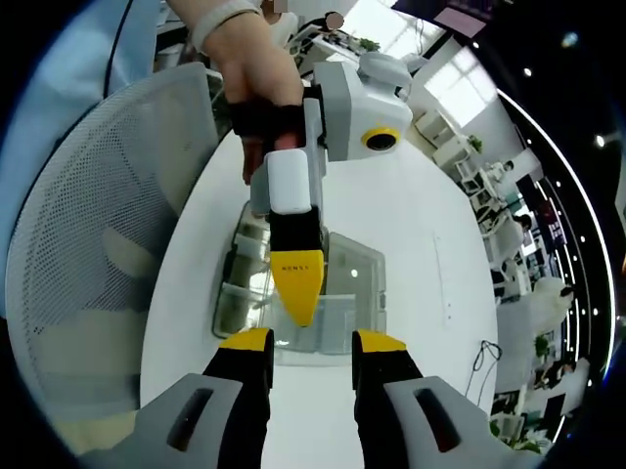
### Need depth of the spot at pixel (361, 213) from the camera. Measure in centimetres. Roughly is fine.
40

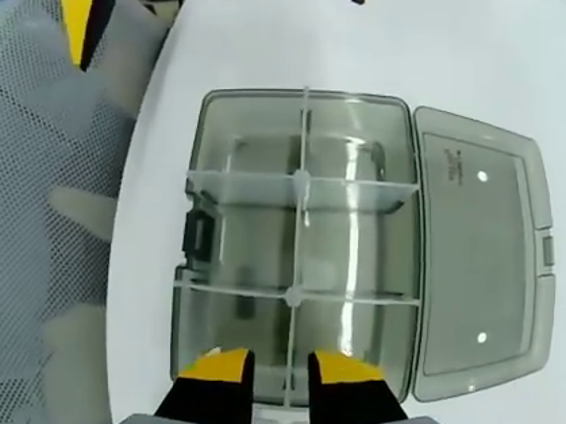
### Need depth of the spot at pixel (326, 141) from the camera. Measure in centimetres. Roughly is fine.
19

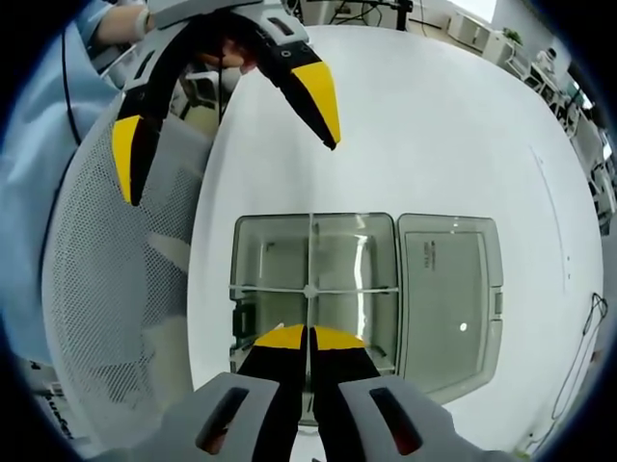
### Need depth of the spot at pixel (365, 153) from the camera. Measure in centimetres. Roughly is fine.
21

